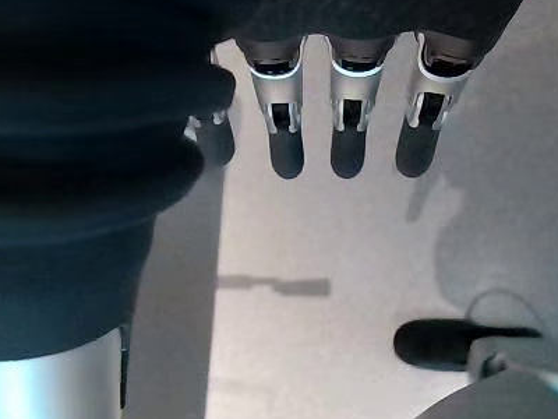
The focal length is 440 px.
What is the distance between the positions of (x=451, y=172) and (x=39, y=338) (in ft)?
1.923

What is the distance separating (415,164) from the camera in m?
0.207

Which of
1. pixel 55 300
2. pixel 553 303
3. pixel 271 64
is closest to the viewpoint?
pixel 55 300

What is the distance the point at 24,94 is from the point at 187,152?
0.030 m

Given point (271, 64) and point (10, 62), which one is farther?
point (271, 64)

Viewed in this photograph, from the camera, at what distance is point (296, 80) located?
6.74 inches

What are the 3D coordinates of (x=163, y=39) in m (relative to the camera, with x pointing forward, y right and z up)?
(0.070, -0.017, 0.024)

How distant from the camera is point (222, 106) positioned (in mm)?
83

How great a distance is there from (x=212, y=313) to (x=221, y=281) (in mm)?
49

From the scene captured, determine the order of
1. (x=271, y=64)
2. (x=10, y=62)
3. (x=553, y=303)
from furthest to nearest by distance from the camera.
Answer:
1. (x=553, y=303)
2. (x=271, y=64)
3. (x=10, y=62)

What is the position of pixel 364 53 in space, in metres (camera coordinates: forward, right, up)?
(0.147, 0.027, 0.048)

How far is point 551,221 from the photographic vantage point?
0.565m

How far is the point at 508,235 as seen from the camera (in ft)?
1.881

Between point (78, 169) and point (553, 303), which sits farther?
point (553, 303)

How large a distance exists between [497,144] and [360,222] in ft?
0.673

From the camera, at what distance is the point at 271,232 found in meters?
0.641

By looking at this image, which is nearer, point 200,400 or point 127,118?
point 127,118

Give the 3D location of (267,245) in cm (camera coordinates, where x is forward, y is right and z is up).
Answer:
(64.0, -1.7, -5.2)

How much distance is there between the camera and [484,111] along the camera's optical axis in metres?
0.599

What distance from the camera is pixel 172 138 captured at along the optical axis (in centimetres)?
8.2

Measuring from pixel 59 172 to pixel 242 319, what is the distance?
0.591 metres

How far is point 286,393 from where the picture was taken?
23.89 inches

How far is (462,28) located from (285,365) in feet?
1.904
